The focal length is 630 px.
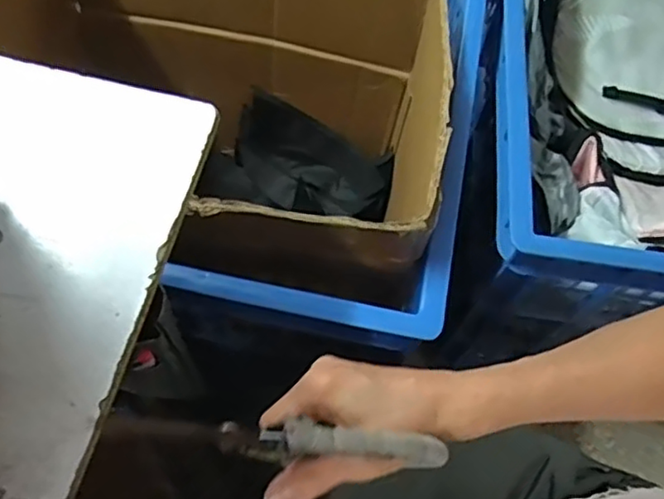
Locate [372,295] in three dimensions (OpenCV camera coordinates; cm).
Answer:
(4.4, 5.0, 69.1)

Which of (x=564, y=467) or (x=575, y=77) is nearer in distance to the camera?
(x=564, y=467)

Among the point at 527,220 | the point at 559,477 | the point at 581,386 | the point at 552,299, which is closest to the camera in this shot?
the point at 581,386

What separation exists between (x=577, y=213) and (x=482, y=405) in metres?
0.532

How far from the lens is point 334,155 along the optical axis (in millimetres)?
1013

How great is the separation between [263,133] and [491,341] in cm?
47.5

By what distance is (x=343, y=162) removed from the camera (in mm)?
1014

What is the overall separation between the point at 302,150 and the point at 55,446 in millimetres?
734

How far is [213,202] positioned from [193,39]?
431 millimetres

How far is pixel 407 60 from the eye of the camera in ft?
2.807

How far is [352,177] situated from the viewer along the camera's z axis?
1.018m

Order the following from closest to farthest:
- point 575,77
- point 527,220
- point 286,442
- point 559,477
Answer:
point 286,442 → point 559,477 → point 527,220 → point 575,77

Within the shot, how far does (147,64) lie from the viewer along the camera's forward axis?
922 millimetres

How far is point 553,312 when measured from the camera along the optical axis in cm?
81.1

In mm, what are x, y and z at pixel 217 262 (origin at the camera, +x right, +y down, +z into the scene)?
(-122, 14, 674)

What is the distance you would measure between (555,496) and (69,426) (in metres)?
0.344

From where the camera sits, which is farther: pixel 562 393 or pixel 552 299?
pixel 552 299

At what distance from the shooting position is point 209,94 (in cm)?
96.7

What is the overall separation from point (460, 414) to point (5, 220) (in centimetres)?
30.3

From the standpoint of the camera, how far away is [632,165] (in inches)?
35.70

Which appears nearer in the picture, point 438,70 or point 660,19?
point 438,70

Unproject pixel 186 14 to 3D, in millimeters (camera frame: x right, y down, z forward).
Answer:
(-199, -321, 868)

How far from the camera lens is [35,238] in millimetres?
400
